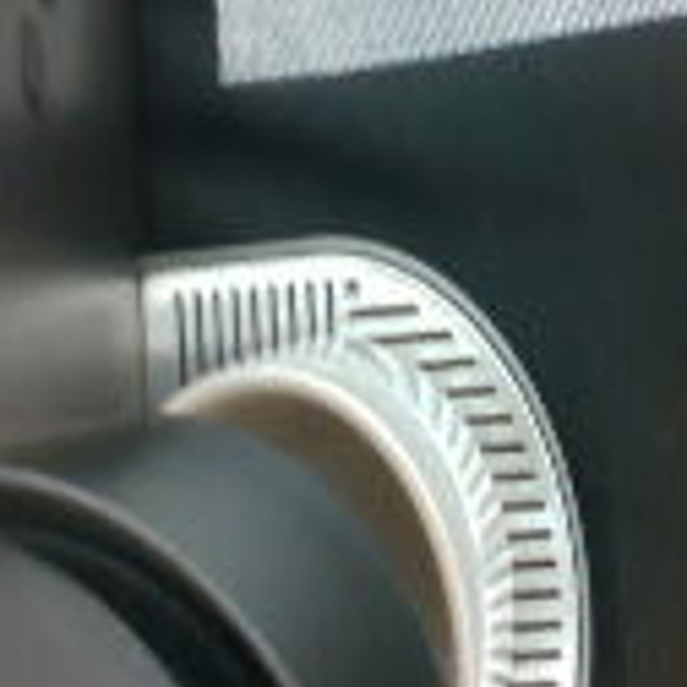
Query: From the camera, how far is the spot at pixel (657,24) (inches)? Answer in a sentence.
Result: Measured from the camera, the spot at pixel (657,24) is 15.6 inches away.
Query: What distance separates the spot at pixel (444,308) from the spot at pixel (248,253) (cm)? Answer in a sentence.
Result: The distance separating the spot at pixel (444,308) and the spot at pixel (248,253) is roughly 6.0 centimeters.
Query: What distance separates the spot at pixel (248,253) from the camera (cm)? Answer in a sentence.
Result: In this image, the depth of the spot at pixel (248,253) is roughly 40.0 centimeters.
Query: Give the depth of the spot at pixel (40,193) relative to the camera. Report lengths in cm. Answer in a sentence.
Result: From the lens, the spot at pixel (40,193) is about 33.8 centimeters away.
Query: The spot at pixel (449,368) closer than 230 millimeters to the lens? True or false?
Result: false
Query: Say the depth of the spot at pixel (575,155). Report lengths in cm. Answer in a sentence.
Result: Relative to the camera, the spot at pixel (575,155) sits at a depth of 40.1 centimeters.
